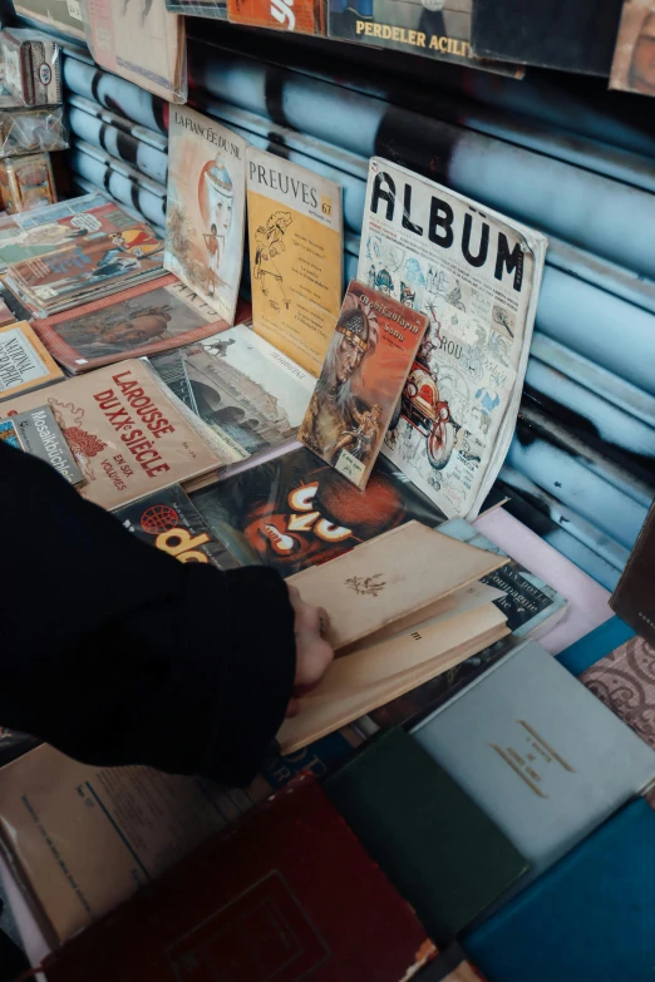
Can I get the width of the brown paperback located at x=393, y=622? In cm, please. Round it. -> Approximately 12 cm.
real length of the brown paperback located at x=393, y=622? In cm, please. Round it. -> About 21 cm.
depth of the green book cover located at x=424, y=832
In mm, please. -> Its depth is about 658 mm.
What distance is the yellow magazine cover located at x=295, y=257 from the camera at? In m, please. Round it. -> That's 1.03 m.
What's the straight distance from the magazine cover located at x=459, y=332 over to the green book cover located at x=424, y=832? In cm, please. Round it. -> About 41 cm, straight-line.
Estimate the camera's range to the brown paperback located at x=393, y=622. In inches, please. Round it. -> It's roughly 29 in from the lens.
